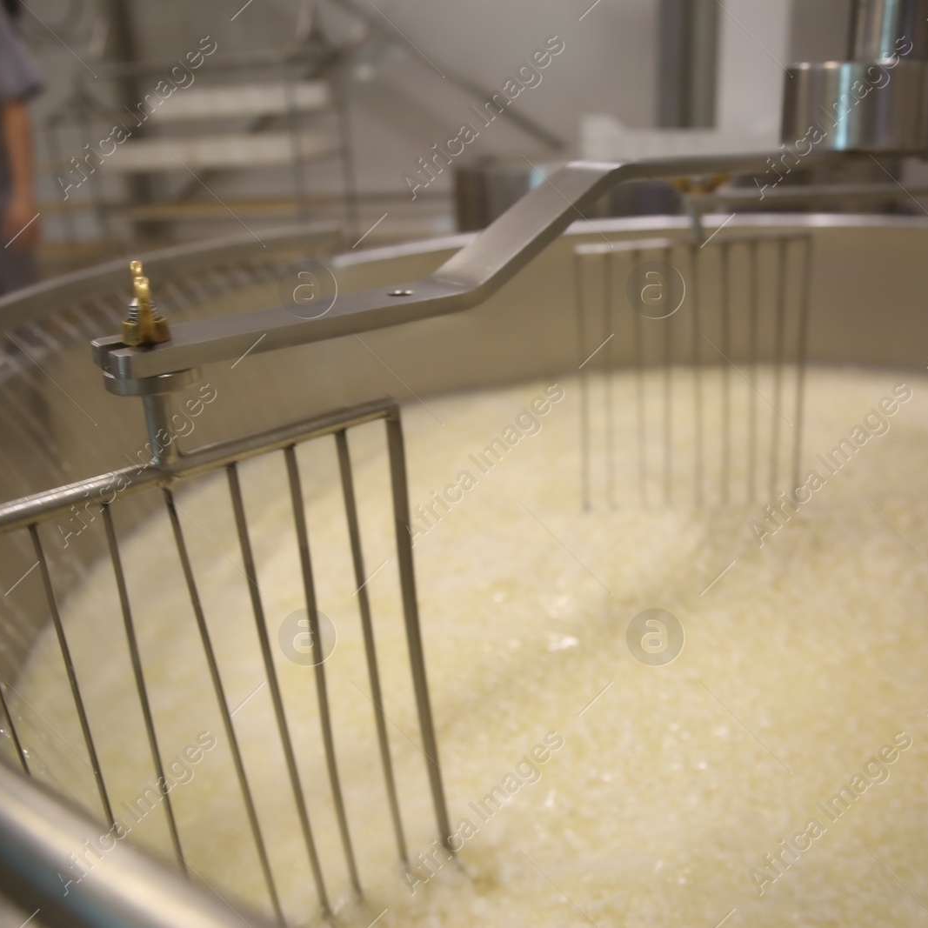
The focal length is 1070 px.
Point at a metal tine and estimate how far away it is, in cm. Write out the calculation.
Location: (318, 663)
Edges: (289, 445), (360, 897)
Apparent size = sqrt((360 - 289)^2 + (897 - 445)^2) = 458 px
Physical size ≈ 24.0 cm
Distance from the camera = focal length * physical size / apparent size = 1070 * 24.0 / 458 = 56.1 cm
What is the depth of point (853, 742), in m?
0.75
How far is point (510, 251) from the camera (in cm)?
59.1
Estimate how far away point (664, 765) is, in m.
0.73
